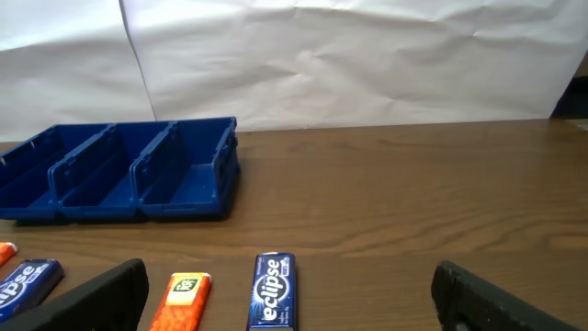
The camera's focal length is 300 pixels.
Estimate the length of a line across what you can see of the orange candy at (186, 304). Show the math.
True span ≈ 3.8 cm
Opposite edges: (163, 297), (202, 310)
Span in the image = √((202 − 163)² + (310 − 297)²) = 41 px
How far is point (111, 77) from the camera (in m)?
0.557
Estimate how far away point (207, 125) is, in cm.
46.9
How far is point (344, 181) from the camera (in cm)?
44.4
